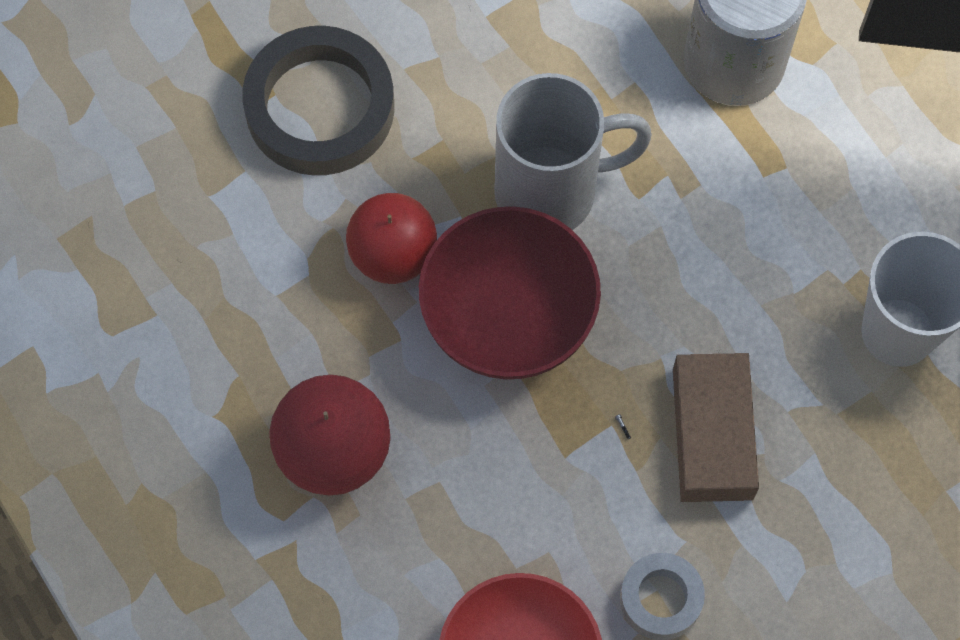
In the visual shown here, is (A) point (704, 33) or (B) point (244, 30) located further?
(B) point (244, 30)

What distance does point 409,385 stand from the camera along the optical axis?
1414 millimetres

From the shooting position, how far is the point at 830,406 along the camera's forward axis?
1.410 m

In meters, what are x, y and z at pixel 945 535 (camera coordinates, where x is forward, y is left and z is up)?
(1.378, -0.310, -0.144)

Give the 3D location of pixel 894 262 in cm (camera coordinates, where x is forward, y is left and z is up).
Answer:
(137.9, -27.6, 3.8)

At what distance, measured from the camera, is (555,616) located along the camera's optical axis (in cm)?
135.0

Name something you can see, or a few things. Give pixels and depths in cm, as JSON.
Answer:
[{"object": "bowl", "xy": [509, 292], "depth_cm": 143.3}]

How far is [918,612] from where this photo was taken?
136.0 centimetres

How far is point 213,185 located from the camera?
1465 mm

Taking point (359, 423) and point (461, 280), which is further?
point (461, 280)

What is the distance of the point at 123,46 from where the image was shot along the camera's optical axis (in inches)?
59.17

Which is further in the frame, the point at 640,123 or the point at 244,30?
the point at 244,30

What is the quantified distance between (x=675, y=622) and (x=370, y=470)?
0.221m

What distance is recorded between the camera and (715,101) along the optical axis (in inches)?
58.44

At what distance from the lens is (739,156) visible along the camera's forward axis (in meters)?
1.474

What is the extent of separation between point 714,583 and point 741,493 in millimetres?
62

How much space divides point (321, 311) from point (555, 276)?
164 millimetres

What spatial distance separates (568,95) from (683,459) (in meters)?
0.255
